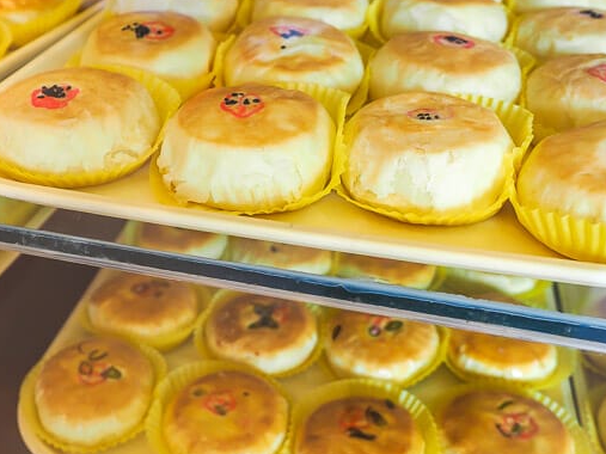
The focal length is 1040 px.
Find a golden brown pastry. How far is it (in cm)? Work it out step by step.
Position in the image: (226, 423)
Edge pixels: (161, 434), (287, 411)
Size in pixels = √((287 - 161)² + (434 - 411)²) = 128 px
Real size ≈ 6.3 cm
Depth = focal length × real size / size in pixels = 1040 × 6.3 / 128 = 51.2 cm
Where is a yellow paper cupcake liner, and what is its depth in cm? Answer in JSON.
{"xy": [78, 179], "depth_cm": 43.2}
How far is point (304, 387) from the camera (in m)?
0.558
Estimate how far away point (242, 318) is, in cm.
57.2
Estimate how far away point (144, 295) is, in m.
0.588
